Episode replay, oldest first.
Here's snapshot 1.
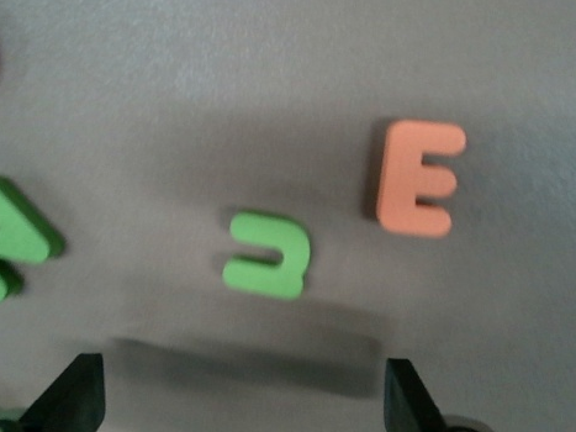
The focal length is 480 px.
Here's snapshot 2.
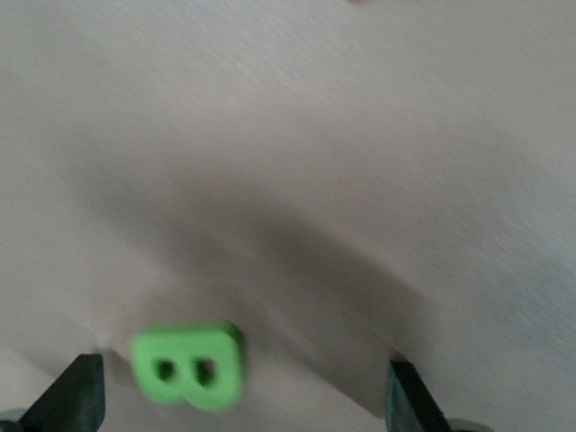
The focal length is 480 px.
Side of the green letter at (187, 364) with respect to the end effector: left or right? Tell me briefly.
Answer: I'd say left.
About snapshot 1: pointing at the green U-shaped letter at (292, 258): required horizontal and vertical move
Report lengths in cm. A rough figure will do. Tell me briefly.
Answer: You'd go 2 cm right and 5 cm up.
